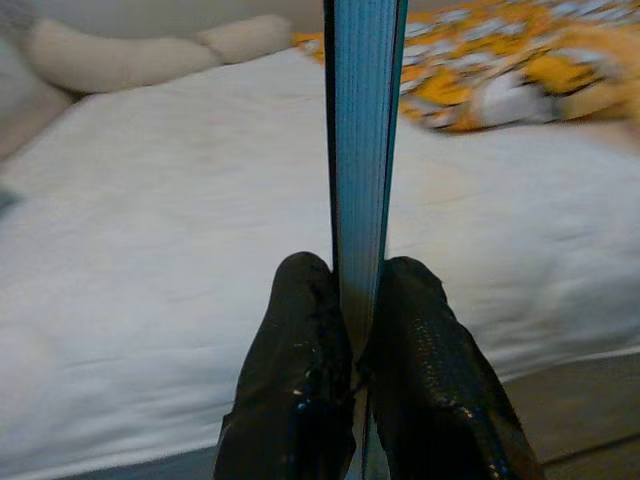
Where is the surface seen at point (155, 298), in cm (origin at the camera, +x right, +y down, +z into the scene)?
(-15.8, 6.0, 39.0)

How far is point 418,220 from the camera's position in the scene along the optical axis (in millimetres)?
422

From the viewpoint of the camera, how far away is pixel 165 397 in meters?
0.330

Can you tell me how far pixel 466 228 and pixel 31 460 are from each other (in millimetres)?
429

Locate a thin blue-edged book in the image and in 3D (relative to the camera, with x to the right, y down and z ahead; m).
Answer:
[362, 129], at (0.007, -0.017, 0.065)

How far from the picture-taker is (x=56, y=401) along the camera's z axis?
0.337m

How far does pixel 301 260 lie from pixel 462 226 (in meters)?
0.356

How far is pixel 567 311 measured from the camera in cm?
36.5

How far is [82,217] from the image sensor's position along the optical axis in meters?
0.548

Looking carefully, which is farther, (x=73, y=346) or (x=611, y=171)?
(x=611, y=171)

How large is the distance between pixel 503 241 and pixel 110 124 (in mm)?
866

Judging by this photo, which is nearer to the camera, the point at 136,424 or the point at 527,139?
the point at 136,424

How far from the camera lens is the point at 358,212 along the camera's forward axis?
0.070 meters

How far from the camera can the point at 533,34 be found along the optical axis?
844 mm

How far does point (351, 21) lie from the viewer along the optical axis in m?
0.059

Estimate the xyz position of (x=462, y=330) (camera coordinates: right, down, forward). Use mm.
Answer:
(24, 16, 68)

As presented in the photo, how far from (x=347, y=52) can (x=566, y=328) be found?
393 millimetres

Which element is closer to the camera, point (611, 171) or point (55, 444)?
point (55, 444)
